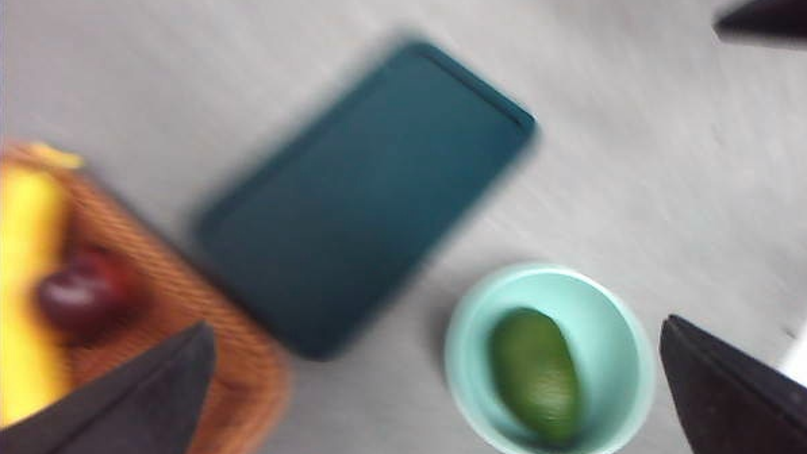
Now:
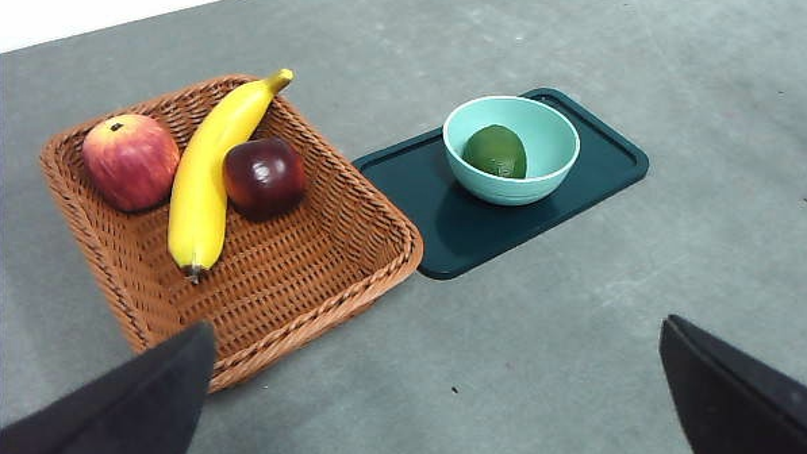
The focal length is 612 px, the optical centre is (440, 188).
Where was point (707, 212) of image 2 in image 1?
[611, 186]
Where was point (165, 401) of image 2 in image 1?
on the gripper
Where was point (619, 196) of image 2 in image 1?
[513, 186]
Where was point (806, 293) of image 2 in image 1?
[721, 275]
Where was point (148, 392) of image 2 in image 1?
on the gripper
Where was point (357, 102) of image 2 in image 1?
[189, 114]
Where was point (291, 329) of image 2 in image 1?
out of view
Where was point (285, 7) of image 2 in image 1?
out of view
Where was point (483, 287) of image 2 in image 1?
[373, 357]
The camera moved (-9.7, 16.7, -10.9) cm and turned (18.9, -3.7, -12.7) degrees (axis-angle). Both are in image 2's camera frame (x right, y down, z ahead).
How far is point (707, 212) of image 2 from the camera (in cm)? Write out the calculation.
Match in image 1: (611, 186)
Lens distortion: small
Without the rotation = (611, 186) rotated by (-18.9, 3.7, 12.7) degrees = (640, 443)
Disparity in y = 443 - 212 = 231 px
Pixels from centre = 443 - 188 = 255 px
Depth = (focal length × move down - pixels from centre × move ahead) / disparity = (612 × 16.7 - 255 × (-10.9)) / 231 = (10220.4 - (-2779.5)) / 231 = 12999.9 / 231 = 56.3 cm
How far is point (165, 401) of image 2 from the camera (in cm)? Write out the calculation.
Match in image 1: it moves with the camera, so can't triangulate
Depth by eye ≈ 10.3 cm
